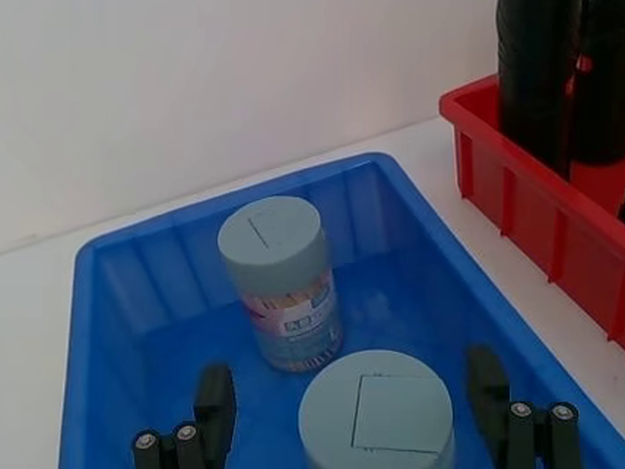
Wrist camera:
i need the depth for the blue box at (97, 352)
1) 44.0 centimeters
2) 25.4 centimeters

2

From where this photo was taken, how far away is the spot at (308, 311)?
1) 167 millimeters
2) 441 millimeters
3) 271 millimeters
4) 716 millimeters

3

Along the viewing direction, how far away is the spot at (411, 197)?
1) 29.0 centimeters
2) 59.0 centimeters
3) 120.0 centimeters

1

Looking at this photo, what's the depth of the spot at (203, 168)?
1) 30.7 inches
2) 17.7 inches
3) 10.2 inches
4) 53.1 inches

2

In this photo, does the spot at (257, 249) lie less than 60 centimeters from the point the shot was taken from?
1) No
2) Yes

2

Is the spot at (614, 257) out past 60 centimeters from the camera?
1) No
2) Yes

1

